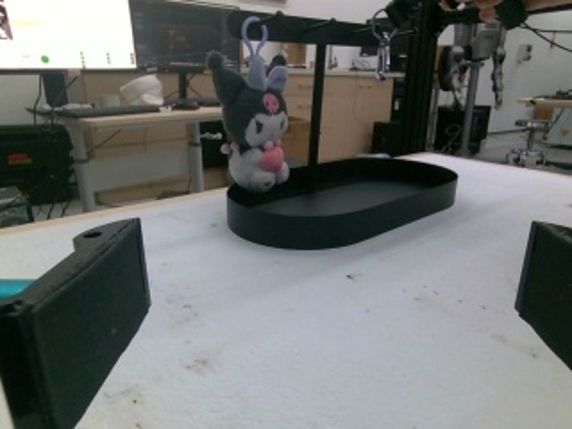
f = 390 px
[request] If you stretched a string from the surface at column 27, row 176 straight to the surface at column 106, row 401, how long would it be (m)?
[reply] Looks like 2.649m.
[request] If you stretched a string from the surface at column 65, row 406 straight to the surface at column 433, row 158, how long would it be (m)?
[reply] Looks like 0.735m.
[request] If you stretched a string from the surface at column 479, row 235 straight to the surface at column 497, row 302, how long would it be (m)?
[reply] Looks like 0.124m.
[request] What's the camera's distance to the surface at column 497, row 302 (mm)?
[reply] The surface at column 497, row 302 sits about 250mm away.
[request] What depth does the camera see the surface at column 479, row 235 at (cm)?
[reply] Somewhere near 36.0cm.
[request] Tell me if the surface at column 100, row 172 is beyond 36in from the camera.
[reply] yes
